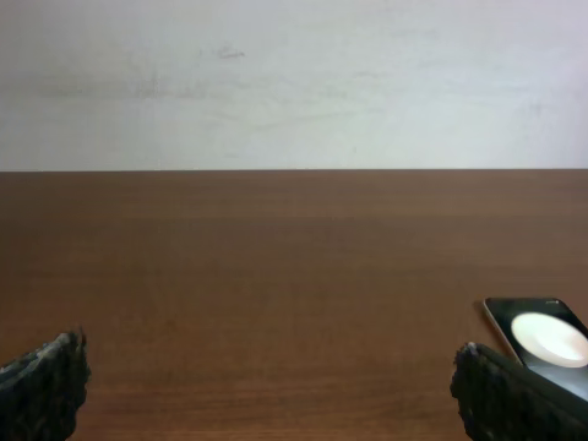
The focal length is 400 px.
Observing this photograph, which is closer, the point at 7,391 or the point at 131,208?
the point at 7,391

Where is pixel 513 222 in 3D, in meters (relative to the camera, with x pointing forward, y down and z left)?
(0.503, 0.002, -0.273)

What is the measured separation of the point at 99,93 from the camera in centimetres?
54.8

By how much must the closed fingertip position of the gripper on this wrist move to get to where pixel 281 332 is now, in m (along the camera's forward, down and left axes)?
(0.238, 0.060, 0.007)

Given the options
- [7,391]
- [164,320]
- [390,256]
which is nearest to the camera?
[7,391]

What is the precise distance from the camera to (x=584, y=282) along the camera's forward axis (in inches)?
15.81

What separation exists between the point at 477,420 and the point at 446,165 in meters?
0.597

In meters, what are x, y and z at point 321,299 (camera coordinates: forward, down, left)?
(0.370, 0.073, -0.025)

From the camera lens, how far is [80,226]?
0.471 metres

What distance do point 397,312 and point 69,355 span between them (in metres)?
0.310

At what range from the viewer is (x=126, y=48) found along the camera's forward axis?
52.1 cm

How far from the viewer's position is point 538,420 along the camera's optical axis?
0.072 metres

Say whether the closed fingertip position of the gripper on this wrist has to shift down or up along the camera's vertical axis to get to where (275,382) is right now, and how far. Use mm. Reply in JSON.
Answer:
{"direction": "down", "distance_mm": 84}

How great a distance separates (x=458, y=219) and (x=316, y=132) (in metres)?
0.236

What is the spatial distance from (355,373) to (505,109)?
1.607ft

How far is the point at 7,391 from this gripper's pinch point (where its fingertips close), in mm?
54

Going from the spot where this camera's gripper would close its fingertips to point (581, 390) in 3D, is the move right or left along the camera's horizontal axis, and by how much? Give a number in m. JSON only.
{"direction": "right", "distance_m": 0.208}

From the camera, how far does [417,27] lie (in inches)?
21.09

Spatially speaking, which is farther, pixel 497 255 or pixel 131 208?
pixel 131 208

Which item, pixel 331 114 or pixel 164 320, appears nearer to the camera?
pixel 164 320

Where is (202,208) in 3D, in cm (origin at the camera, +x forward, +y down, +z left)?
(51.5, -1.5, 11.9)

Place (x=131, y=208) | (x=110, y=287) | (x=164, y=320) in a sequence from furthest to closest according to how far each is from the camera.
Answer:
1. (x=131, y=208)
2. (x=110, y=287)
3. (x=164, y=320)

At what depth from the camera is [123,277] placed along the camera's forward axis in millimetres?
387

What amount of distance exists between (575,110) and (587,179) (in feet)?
0.352

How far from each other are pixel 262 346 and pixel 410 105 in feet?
1.405

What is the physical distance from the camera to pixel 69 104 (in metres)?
0.552

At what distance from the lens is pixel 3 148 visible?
576 mm
